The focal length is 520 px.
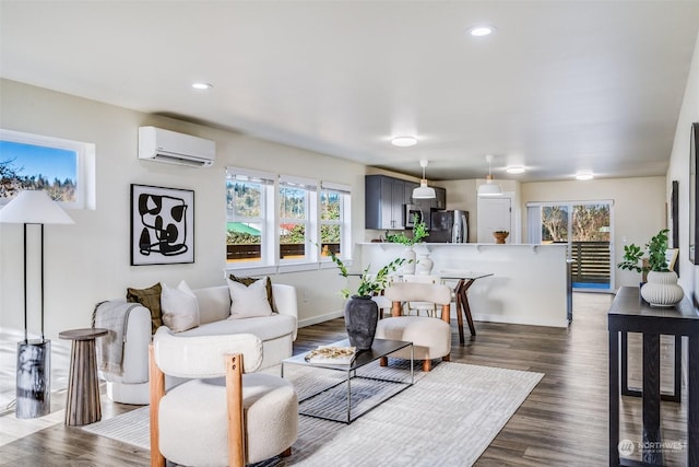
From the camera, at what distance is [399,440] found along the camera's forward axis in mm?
3123

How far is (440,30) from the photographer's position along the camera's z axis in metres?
2.89

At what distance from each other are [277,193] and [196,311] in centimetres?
238

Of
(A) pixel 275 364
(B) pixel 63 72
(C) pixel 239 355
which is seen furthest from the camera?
(A) pixel 275 364

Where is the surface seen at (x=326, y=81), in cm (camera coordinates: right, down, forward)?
(-18, -113, 388)

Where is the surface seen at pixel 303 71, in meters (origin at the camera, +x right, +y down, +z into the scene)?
(-0.33, -1.13, 3.64)

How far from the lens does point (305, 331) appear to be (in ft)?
21.5

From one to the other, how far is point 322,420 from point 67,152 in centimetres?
299

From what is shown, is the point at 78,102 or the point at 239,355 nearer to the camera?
the point at 239,355

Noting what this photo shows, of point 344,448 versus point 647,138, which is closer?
point 344,448

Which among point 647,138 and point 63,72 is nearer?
point 63,72

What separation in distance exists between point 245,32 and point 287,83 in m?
1.01

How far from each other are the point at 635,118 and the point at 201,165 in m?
4.35

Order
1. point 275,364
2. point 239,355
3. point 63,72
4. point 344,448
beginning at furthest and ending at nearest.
point 275,364 > point 63,72 > point 344,448 > point 239,355

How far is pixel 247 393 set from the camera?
2723 millimetres

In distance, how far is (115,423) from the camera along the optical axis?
11.3 ft

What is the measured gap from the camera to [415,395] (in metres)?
3.99

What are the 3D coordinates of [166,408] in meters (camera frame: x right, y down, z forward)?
(-0.92, 0.88, 2.62)

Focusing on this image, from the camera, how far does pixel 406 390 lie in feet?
13.5

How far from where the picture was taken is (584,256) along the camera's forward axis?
1118 cm

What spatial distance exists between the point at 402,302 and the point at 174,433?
313 cm

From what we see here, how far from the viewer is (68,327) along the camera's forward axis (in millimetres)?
4164

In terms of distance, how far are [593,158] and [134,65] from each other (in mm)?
6649
